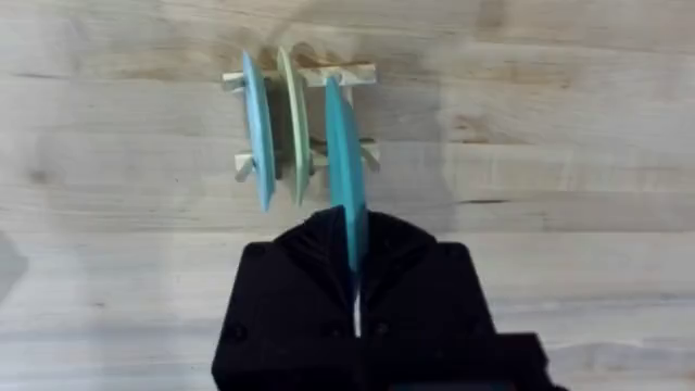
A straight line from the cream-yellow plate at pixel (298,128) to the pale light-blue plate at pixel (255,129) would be 2.5 cm long.
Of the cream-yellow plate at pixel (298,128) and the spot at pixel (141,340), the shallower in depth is the cream-yellow plate at pixel (298,128).
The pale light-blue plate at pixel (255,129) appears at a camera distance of 23.9 cm.
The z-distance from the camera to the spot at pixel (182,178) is 35.6 cm.
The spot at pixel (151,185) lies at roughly 35.5 cm from the camera.
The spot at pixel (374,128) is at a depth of 36.4 cm.
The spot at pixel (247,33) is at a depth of 32.9 cm.
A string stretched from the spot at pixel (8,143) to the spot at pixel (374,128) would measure 31.0 cm.
